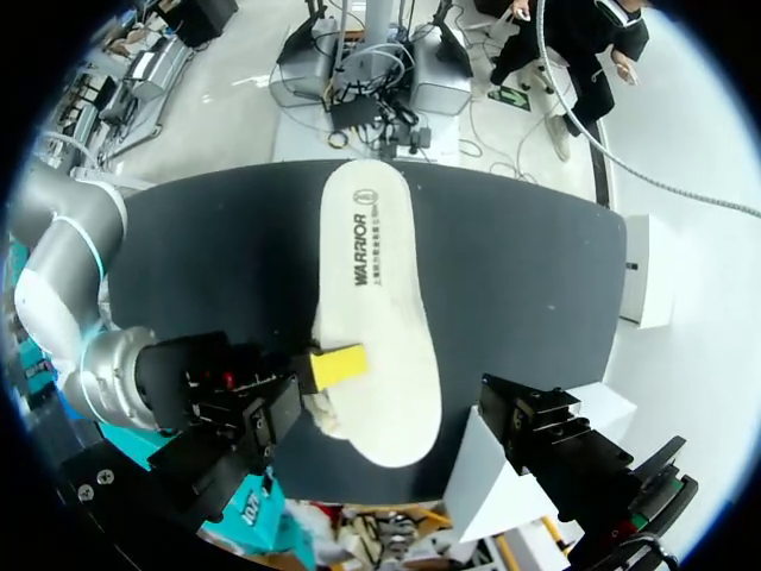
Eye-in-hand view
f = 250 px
Across, is the insole at pixel x=375, y=297 bigger than 20 centimetres? True or false?
=> false
